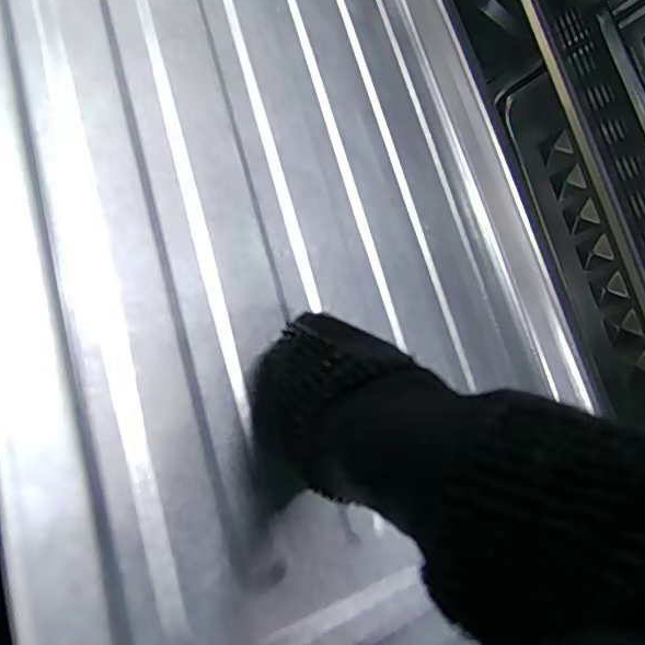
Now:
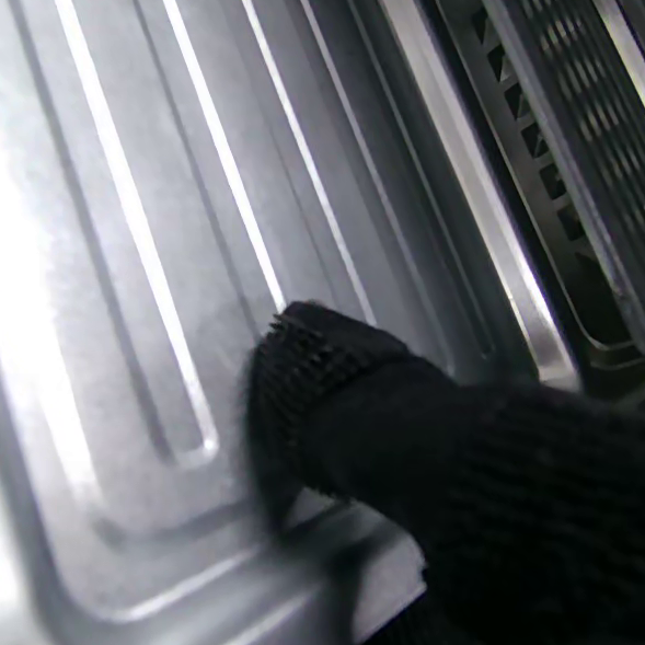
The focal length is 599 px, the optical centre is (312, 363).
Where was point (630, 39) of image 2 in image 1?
out of view
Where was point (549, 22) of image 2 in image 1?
[609, 159]
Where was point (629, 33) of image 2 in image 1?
out of view
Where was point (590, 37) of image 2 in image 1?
out of view
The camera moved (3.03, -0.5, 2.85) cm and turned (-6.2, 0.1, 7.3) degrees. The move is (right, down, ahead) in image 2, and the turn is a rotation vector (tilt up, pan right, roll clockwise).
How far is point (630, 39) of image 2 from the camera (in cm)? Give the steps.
In image 1: out of view, so can't triangulate
Depth by eye ≈ 23.9 cm
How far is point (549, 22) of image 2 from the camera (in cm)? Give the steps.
In image 1: (609, 159)
Lens distortion: small
Without the rotation = (609, 159) rotated by (6.2, -0.1, -7.3) degrees = (588, 45)
Parallax in x = 588 − 549 = 39 px
Pixels from centre = 588 − 312 = 276 px
Depth = (focal length × move right − pixels from centre × move ahead) ÷ parallax = (599 × 3.03 − 276 × 2.85) ÷ 39 = (1814.97 − 786.6) ÷ 39 = 1028.37 ÷ 39 = 26.4 cm
